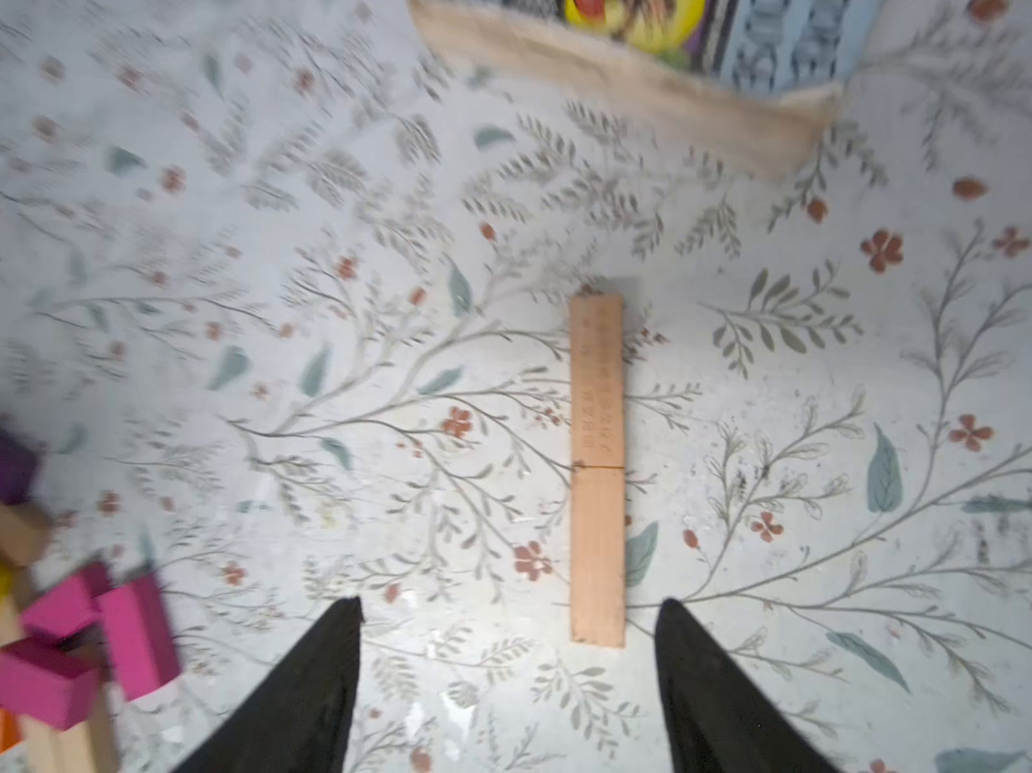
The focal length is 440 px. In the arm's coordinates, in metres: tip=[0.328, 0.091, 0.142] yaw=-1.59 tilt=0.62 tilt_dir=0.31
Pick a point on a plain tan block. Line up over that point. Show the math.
Plain tan block: at (597, 520)
Going straight down, the gripper lands at: (568, 523)
Offset right in the image ≈ 0.014 m
Offset up in the image ≈ 0.002 m
Image right, in the arm's axes = (cos(yaw), sin(yaw)) = (cos(-1.59), sin(-1.59)) = (-0.019, -1.000)
Image up, in the arm's axes = (-sin(yaw), cos(yaw)) = (1.000, -0.019)
Move = offset right × image right + offset up × image up = 0.014 × (-0.019, -1.000) + 0.002 × (1.000, -0.019) = (0.002, -0.014) m
New position = tip + move = (0.328, 0.091) + (0.002, -0.014) = (0.330, 0.077) m
Length of the move = √(0.002² + (-0.014)²) = 0.014 m
Lined up already (within 0.02 m)? 0.014 < 0.02, so yes
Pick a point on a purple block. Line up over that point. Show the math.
Purple block: at (43, 685)
Going straight down, the gripper lands at: (568, 523)
Offset right in the image ≈ -0.306 m
Offset up in the image ≈ -0.101 m
Image right, in the arm's axes = (cos(yaw), sin(yaw)) = (cos(-1.59), sin(-1.59)) = (-0.019, -1.000)
Image up, in the arm's axes = (-sin(yaw), cos(yaw)) = (1.000, -0.019)
Move = offset right × image right + offset up × image up = -0.306 × (-0.019, -1.000) + (-0.101) × (1.000, -0.019) = (-0.095, 0.308) m
New position = tip + move = (0.328, 0.091) + (-0.095, 0.308) = (0.233, 0.399) m
Length of the move = √((-0.095)² + 0.308²) = 0.322 m
Lined up already (within 0.02 m)? 0.322 ≥ 0.02, so no
